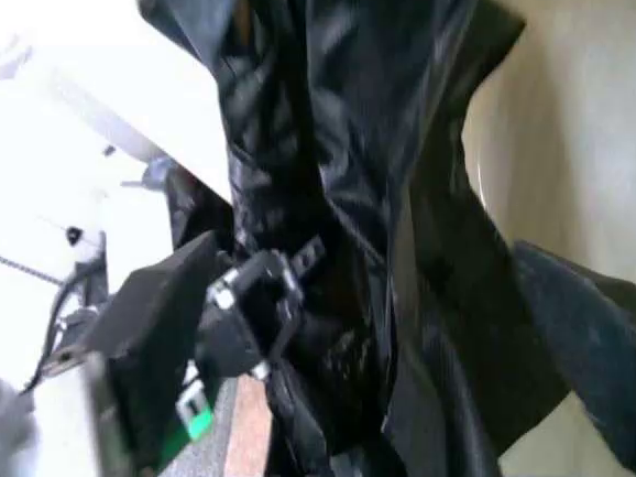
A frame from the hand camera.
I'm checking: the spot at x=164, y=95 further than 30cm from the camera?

yes

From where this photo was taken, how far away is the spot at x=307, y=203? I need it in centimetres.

22.5cm

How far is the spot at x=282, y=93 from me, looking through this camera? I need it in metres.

0.193m

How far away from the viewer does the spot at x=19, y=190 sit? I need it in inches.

40.8in

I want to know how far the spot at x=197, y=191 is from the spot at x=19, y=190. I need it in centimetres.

60.1cm

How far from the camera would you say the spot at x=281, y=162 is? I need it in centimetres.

21.3cm

